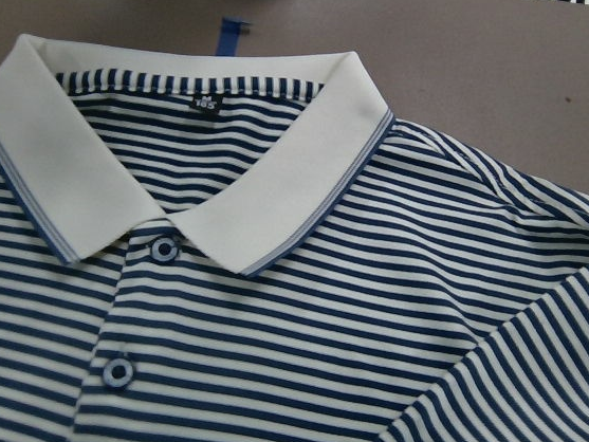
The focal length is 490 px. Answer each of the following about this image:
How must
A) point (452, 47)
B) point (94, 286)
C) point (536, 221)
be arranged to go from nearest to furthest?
point (94, 286) < point (536, 221) < point (452, 47)

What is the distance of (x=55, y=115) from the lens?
21.9 centimetres

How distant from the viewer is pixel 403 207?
22.1cm

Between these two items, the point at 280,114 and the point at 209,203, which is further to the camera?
the point at 280,114

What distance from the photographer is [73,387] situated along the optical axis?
0.593 feet

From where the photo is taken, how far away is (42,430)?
0.571 ft

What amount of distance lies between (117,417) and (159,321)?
3.5cm

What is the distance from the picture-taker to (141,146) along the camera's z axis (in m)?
0.228

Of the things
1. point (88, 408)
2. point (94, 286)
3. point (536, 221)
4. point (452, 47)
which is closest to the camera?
point (88, 408)

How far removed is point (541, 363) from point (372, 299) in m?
0.069

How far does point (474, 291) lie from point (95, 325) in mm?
154

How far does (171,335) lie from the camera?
0.188 meters

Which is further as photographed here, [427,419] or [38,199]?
[38,199]

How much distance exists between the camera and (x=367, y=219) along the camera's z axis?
21.7 centimetres

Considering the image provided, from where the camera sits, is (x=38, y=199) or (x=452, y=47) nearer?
(x=38, y=199)

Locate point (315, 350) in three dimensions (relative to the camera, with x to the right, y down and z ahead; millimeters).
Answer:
(8, 51, 193)

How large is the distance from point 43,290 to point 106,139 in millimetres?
74

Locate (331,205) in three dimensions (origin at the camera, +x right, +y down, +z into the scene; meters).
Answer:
(0.016, -0.007, 0.212)

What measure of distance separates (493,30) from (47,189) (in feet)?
0.817

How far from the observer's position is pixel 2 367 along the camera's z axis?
0.602ft

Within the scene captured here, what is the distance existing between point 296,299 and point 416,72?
143 mm

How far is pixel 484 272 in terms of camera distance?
0.693 feet

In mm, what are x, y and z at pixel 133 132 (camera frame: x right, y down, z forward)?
(-75, -41, 230)
